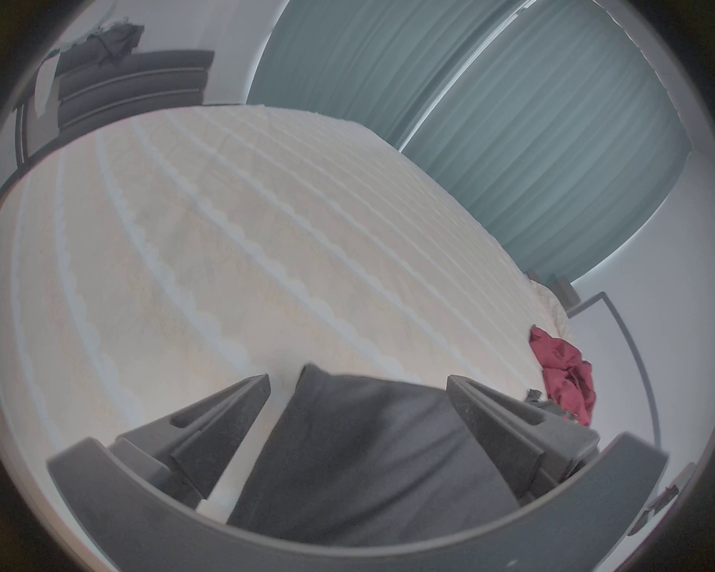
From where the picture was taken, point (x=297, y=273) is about 0.184 meters away.
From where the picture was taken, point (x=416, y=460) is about 0.126 meters away.
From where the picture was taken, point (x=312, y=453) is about 0.102 meters away.
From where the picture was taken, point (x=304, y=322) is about 0.161 meters away.
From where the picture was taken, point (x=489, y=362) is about 0.272 meters away.
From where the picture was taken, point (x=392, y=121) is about 1.116 meters away.
